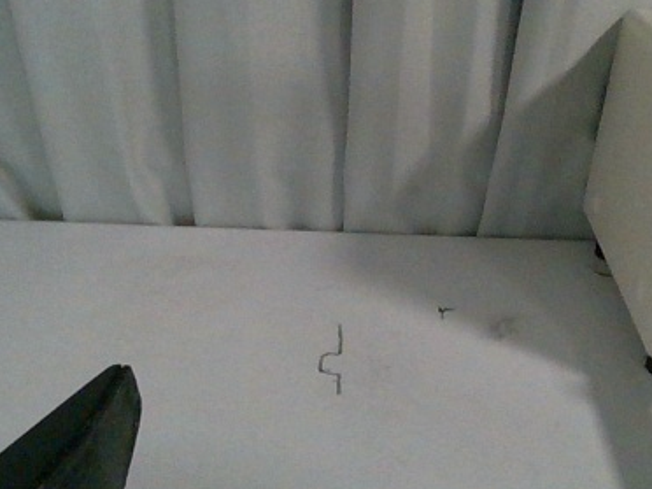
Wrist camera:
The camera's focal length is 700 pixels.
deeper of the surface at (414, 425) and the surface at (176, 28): surface at (176, 28)
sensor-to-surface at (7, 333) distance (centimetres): 51.1
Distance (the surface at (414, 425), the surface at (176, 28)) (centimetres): 32.8
